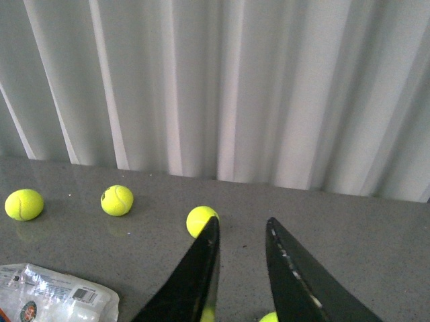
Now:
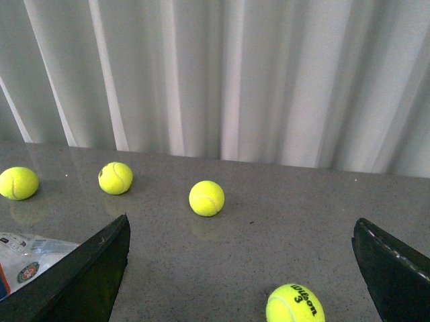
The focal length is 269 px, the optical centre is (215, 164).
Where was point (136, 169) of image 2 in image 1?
[136, 189]
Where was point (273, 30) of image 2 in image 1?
[268, 64]
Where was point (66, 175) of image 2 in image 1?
[70, 194]
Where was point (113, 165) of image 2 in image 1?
[115, 188]
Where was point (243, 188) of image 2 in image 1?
[238, 210]
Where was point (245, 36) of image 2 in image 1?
[241, 70]
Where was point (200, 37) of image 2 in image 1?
[199, 69]
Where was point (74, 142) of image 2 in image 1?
[76, 159]
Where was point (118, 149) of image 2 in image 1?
[119, 167]
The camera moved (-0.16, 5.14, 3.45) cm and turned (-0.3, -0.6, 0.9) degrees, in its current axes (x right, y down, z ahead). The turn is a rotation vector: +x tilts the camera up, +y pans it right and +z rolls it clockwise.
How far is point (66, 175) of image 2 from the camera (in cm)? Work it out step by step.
Same point in image 1: (70, 194)
Lens distortion: small
With the camera's turn undone = (70, 194) rotated by (0.3, 0.6, -0.9) degrees = (74, 195)
Disparity in y = 195 - 175 = 20 px
Pixels from centre = 195 - 164 = 31 px
Depth = (focal length * move down - pixels from centre * move ahead) / disparity = (269 * 5.14 - 31 * 3.45) / 20 = (1382.66 - 106.95) / 20 = 1275.71 / 20 = 63.8 cm
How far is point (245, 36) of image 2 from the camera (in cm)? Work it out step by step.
Same point in image 1: (241, 70)
Lens distortion: small
With the camera's turn undone = (241, 70) rotated by (0.3, 0.6, -0.9) degrees = (242, 68)
Disparity in y = 68 - 36 = 32 px
Pixels from centre = 68 - 164 = -96 px
Depth = (focal length * move down - pixels from centre * move ahead) / disparity = (269 * 5.14 - (-96) * 3.45) / 32 = (1382.66 - (-331.2)) / 32 = 1713.86 / 32 = 53.6 cm
